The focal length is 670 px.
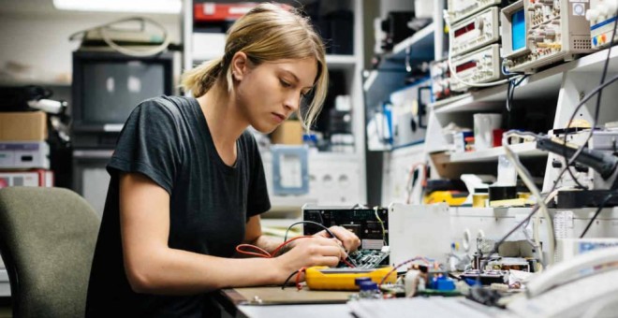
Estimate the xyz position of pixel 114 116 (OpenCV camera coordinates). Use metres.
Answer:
(-1.03, -0.23, 3.55)

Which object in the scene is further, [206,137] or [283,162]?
[283,162]

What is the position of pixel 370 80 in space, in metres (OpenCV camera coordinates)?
(0.33, -0.42, 3.59)

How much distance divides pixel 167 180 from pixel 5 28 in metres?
3.49

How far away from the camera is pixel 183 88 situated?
1775 millimetres

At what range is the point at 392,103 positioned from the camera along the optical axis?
10.9 feet

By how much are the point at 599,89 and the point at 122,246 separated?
40.9 inches

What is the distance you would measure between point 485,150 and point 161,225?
3.96 ft

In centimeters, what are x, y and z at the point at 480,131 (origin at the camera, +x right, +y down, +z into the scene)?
(58, -9, 225)

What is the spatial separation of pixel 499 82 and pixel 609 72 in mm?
389

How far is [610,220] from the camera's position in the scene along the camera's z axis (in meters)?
1.28

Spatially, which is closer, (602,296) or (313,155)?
(602,296)

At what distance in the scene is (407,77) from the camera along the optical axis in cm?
328

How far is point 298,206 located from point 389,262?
2042 mm

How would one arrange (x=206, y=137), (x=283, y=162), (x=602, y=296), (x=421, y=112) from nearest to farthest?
(x=602, y=296) < (x=206, y=137) < (x=421, y=112) < (x=283, y=162)

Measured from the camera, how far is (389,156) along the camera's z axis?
347 centimetres

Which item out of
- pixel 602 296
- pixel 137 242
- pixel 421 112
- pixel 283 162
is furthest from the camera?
pixel 283 162

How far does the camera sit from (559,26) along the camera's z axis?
5.39 feet

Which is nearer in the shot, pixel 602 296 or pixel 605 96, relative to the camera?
pixel 602 296

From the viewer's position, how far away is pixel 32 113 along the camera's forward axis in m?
3.30

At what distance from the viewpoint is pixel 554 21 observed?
1660 millimetres

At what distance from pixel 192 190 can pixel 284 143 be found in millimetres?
2073

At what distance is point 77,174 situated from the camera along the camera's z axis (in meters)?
3.48
